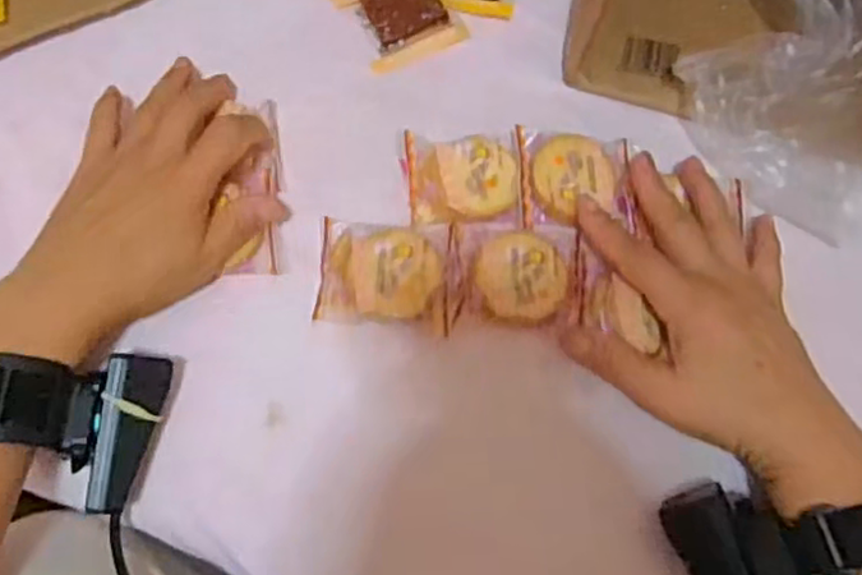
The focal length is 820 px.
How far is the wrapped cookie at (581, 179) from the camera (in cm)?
46.3
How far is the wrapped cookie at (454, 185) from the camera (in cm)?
46.4
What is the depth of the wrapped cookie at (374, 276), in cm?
43.2
